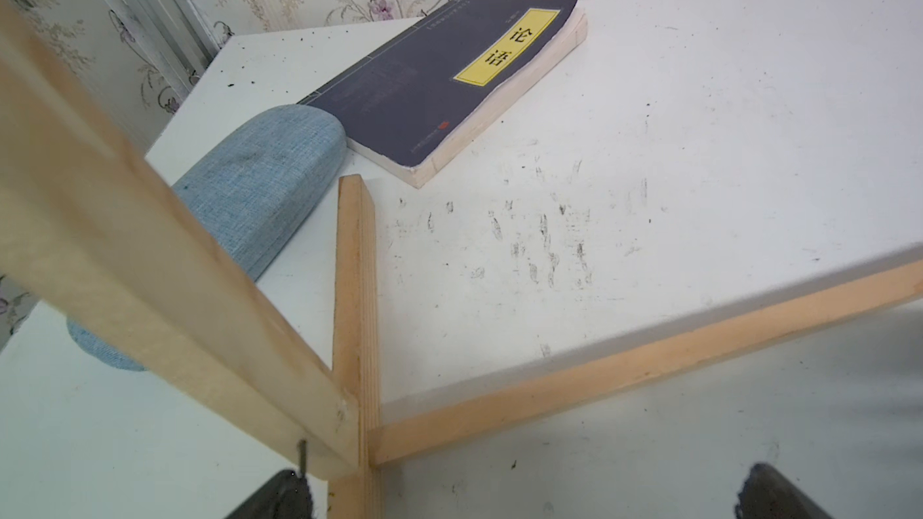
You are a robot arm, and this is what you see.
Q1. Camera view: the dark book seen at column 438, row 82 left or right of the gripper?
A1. Left

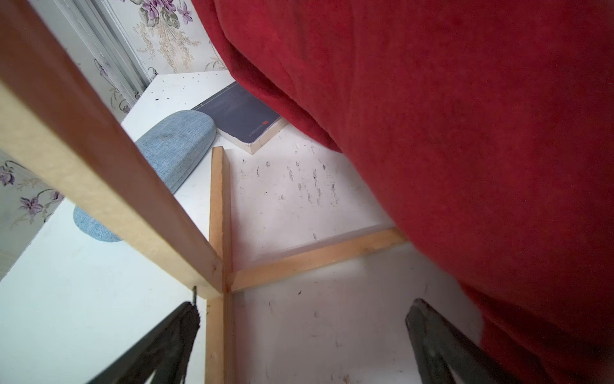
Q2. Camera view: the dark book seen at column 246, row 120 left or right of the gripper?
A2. Left

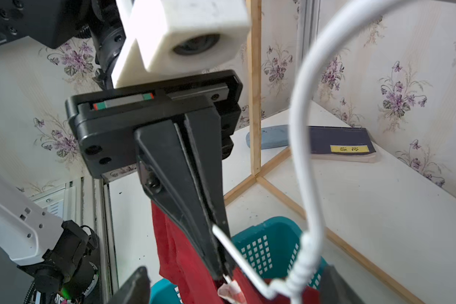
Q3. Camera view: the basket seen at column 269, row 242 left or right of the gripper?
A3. Right

